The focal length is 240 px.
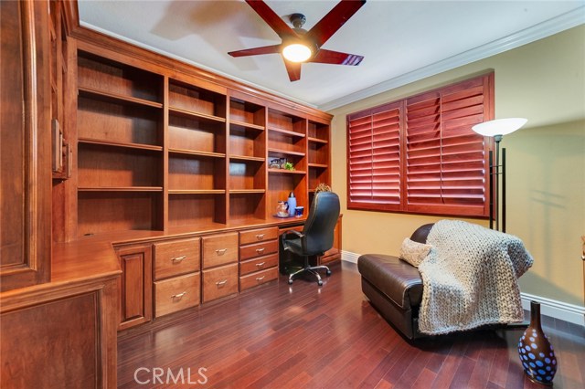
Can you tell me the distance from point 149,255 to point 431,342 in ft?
7.80

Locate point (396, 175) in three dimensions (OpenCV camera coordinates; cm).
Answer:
(141, -25, 321)

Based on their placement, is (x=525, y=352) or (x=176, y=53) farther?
(x=176, y=53)

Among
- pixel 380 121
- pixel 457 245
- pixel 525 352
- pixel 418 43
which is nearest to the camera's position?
pixel 525 352

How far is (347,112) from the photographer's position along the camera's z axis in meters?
3.81

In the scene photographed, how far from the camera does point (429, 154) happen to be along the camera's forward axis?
289cm

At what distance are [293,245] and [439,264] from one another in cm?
152

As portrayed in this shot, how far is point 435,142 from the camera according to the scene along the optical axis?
2840 mm

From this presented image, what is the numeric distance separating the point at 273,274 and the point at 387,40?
280cm

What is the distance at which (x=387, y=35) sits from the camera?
2.21 m

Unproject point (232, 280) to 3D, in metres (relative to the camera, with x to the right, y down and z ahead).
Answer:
(-0.64, 0.92, 2.53)

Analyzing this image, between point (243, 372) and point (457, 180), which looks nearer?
point (243, 372)

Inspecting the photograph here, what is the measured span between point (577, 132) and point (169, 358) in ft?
12.1

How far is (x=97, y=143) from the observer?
6.81 feet

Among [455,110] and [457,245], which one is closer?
[457,245]

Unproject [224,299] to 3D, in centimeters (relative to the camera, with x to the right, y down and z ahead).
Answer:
(-71, 109, 248)

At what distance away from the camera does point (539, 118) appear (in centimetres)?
219

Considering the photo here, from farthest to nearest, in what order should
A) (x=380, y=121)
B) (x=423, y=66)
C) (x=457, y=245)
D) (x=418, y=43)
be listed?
(x=380, y=121), (x=423, y=66), (x=418, y=43), (x=457, y=245)

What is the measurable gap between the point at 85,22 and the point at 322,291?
3.39 metres

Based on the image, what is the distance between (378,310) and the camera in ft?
7.18

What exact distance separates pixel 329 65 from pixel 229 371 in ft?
9.81

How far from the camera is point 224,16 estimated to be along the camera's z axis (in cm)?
194

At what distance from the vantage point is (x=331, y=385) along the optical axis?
1419mm
